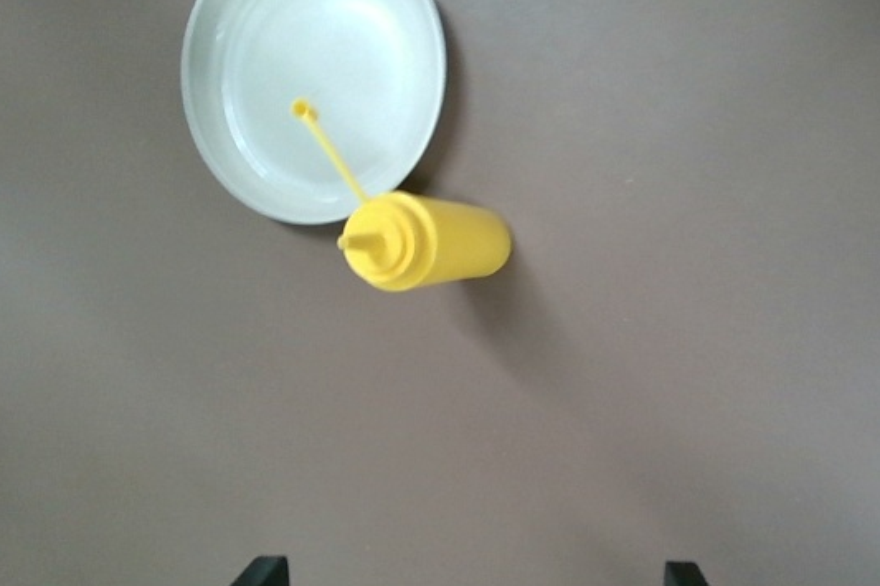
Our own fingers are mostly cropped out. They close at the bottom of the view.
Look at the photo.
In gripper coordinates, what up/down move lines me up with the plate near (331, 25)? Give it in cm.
up: 24.6 centimetres

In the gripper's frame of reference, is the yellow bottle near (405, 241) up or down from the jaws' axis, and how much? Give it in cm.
up: 9.1 centimetres

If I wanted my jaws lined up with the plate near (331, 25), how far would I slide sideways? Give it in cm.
left: 12.0 centimetres

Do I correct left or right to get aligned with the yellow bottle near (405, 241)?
left

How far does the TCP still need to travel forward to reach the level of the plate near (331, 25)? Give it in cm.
30.9 centimetres

